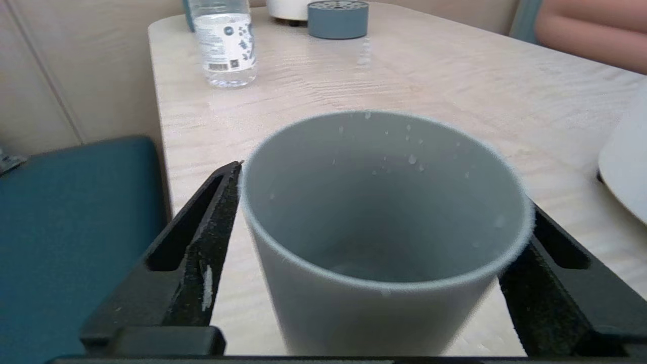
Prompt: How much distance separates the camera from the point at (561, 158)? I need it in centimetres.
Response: 31.1 cm, roughly.

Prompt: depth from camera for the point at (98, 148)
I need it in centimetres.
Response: The camera is 90.7 cm from the point at (98, 148).

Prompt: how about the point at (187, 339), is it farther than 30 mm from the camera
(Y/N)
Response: Y.

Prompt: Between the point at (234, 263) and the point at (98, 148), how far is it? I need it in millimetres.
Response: I get 908 mm.

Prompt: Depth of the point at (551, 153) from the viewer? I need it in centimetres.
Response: About 31.8 cm from the camera.

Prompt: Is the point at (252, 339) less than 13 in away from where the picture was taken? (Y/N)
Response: Y.

